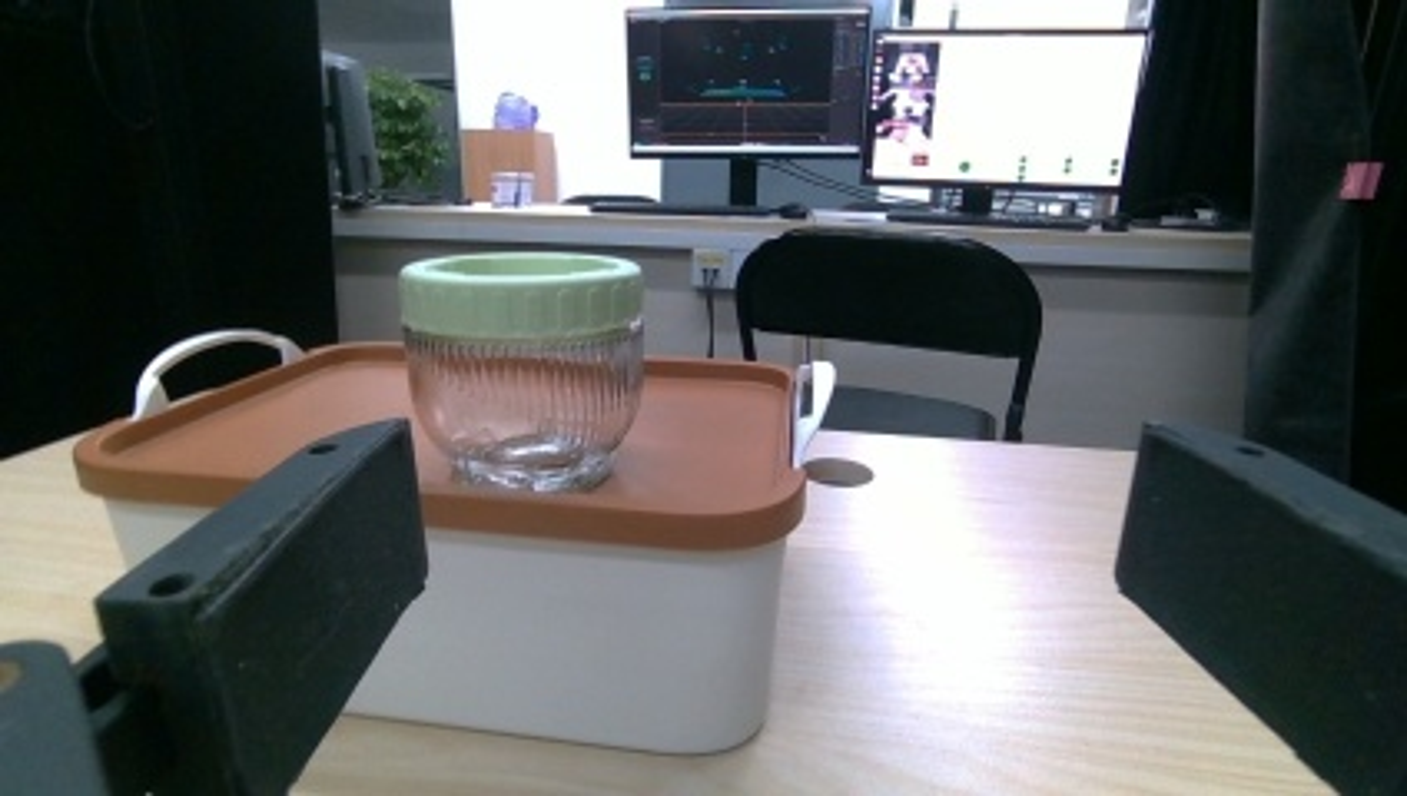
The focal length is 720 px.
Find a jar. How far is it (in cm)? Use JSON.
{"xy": [519, 320], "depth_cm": 20.5}
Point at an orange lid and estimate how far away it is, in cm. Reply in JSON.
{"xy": [681, 449], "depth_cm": 27.4}
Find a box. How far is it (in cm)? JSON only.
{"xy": [582, 635], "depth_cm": 23.2}
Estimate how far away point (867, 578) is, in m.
0.36
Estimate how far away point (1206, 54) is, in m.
1.75
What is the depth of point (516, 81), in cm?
465.9
